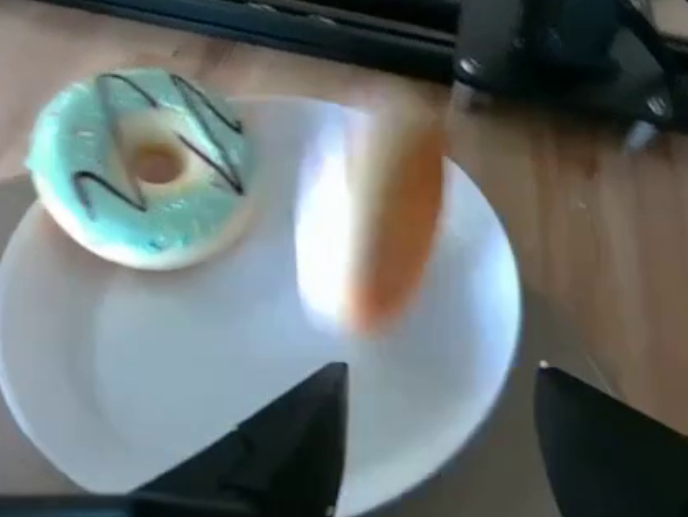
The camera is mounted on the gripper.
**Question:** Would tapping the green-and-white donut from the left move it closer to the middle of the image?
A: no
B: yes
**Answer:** B

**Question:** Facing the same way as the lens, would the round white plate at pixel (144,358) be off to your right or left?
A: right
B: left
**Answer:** B

